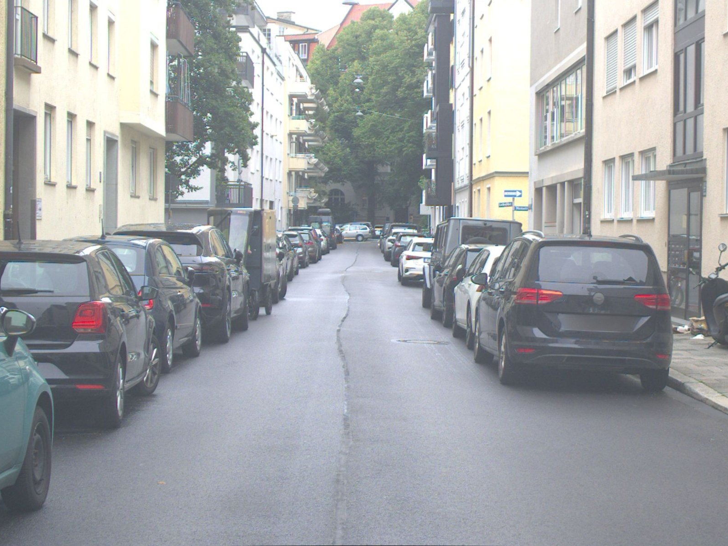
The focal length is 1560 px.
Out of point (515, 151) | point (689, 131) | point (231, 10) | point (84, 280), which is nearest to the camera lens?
point (84, 280)

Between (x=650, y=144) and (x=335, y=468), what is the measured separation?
2192 centimetres

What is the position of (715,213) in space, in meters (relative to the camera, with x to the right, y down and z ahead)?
(5.59, -0.94, 24.78)

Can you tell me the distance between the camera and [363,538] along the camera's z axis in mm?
7857

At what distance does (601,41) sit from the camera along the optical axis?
37.8 metres

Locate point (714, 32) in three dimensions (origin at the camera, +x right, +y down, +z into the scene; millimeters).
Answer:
(5747, -3911, 25580)

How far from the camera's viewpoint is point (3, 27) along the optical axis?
1001 inches

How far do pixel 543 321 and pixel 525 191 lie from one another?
46.9 m

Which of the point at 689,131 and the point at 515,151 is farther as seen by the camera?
the point at 515,151

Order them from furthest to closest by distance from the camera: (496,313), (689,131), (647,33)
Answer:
1. (647,33)
2. (689,131)
3. (496,313)

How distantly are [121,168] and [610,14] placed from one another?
12682 mm

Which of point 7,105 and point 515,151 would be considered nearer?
point 7,105

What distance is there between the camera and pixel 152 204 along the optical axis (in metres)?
43.4

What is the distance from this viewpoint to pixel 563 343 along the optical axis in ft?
52.0

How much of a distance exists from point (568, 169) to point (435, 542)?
3675 cm

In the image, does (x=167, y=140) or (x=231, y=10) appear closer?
(x=167, y=140)

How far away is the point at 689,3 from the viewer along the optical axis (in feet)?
90.6

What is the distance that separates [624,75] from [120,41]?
12.0m

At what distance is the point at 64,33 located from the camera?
3092 centimetres

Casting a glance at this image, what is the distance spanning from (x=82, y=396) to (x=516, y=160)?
53935mm

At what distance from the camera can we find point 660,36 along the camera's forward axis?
30.6 meters

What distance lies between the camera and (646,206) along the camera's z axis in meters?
32.0

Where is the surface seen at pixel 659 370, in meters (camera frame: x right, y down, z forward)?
(3.01, 0.99, 15.89)
